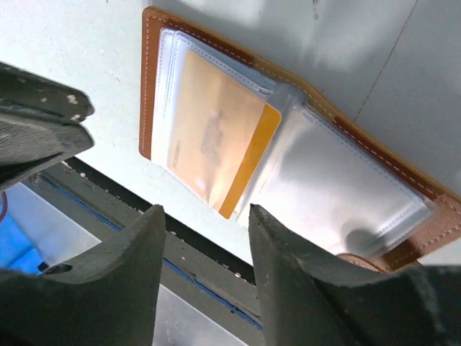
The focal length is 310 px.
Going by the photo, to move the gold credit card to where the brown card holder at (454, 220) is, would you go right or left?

right

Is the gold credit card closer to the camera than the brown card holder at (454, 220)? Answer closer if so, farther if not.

farther

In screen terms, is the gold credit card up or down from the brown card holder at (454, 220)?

up

